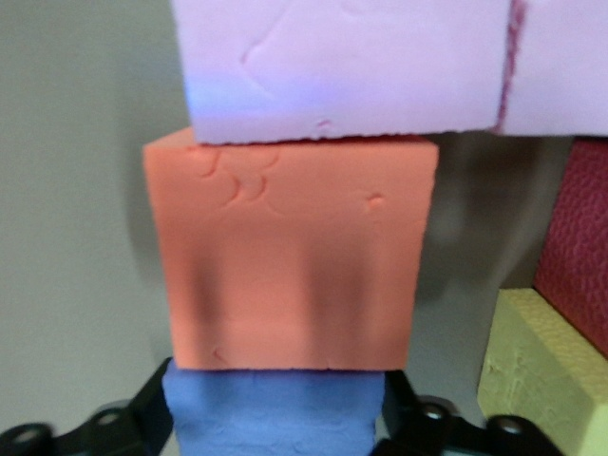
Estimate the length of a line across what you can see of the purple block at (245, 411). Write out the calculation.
Real span ≈ 6.3 cm
Endpoints: (169, 407), (375, 418)
Apparent span = √((375 − 169)² + (418 − 407)²) = 206 px
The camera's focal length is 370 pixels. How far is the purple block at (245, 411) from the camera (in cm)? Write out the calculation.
Depth = focal length × real span / apparent span = 370 × 6.3 / 206 = 11.3 cm
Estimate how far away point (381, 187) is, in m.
0.077
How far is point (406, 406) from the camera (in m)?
0.113
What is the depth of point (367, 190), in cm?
7.8
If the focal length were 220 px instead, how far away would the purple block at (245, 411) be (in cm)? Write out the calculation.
Depth = focal length × real span / apparent span = 220 × 6.3 / 206 = 6.7 cm
